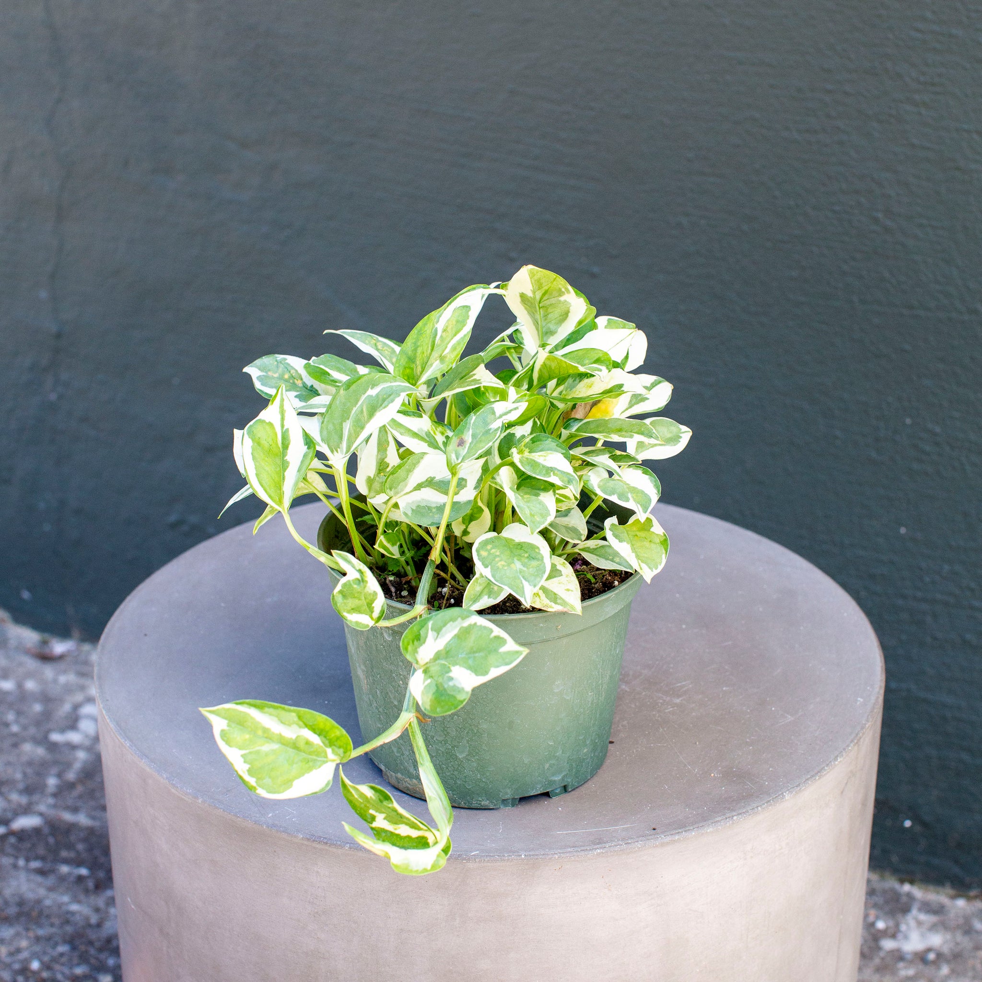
Would you say the heart-shaped leaf at (x=278, y=746) lies more than 100 cm from where the camera is? Answer in JSON.
Answer: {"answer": false}
Based on this photo, what's the distance between the heart-shaped leaf at (x=278, y=746) and the green stem at (x=349, y=515)? Report lengths in centimeters. Answer in JSON.
Answer: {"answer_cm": 13.1}
the camera and the variegated pothos plant at (x=448, y=512) more than 40 cm apart? Answer in JSON.
Answer: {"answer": true}
Who's closer to the camera, the green stem at (x=349, y=515) or the round table top? Answer in JSON.
Answer: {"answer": "green stem"}
How far back from the lens is the nursery pot at (x=506, y=709)? Report lengths in centimeters. Answer in JSON.
Answer: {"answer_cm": 68.7}
what is distance of the spot at (x=730, y=57) to the camera
Report lengths in centimeters. Answer in JSON.
Answer: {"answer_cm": 111.0}
